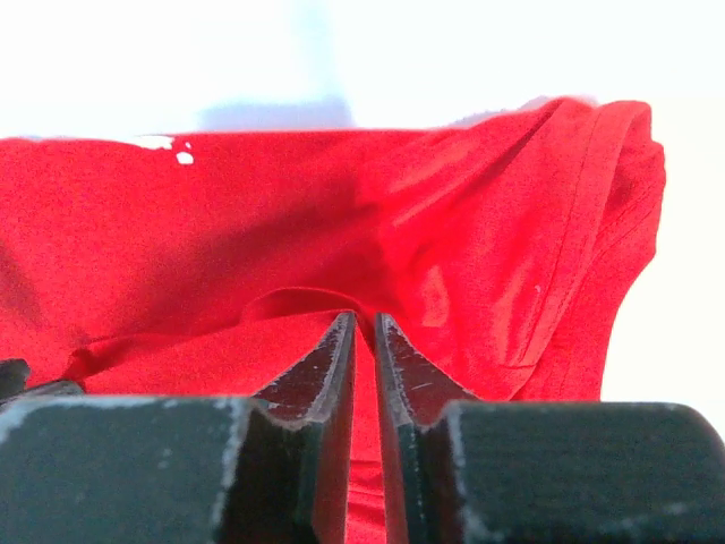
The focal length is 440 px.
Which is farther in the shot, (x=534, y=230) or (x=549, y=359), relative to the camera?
(x=549, y=359)

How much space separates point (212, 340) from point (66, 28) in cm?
14.0

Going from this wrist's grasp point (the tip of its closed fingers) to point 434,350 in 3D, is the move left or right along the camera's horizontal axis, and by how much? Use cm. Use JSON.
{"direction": "right", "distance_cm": 3.0}

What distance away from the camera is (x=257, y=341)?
192 mm

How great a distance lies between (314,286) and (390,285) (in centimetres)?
3.3

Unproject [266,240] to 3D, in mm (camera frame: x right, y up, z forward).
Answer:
(-44, 15, 191)

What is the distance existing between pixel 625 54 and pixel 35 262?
262 millimetres

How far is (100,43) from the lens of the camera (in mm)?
178

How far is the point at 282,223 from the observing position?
187mm

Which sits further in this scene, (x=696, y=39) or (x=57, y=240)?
(x=57, y=240)

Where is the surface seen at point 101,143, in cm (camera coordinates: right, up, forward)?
(-11.0, 5.5, 18.2)

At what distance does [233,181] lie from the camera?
0.182 metres

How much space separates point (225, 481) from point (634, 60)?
0.645 ft

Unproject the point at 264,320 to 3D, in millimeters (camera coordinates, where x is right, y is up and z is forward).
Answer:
(-45, -20, 192)

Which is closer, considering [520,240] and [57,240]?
[520,240]

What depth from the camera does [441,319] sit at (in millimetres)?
185

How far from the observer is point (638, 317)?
19.8 cm

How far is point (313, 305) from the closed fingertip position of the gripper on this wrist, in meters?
0.050

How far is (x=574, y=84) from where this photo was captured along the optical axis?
168 millimetres

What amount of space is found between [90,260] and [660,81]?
248mm

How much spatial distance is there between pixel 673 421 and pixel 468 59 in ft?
0.541

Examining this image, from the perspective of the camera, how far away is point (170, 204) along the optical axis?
18.8 centimetres

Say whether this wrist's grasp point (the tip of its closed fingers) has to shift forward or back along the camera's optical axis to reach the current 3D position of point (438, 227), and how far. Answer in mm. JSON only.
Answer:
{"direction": "forward", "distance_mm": 30}

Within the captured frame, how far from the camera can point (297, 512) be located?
0.061 metres

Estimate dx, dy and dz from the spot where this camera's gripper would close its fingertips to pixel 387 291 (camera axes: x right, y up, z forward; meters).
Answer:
(0.010, 0.010, 0.041)
